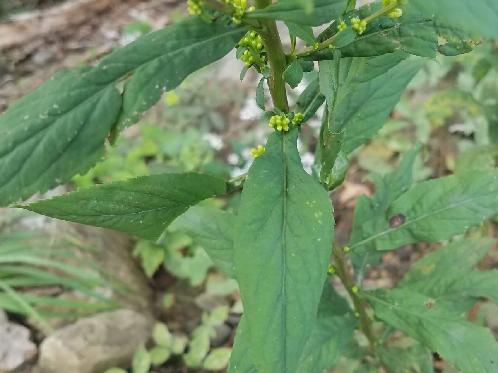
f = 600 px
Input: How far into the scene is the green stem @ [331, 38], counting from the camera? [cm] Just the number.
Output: 30.2
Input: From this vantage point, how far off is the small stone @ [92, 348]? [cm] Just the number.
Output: 60.9
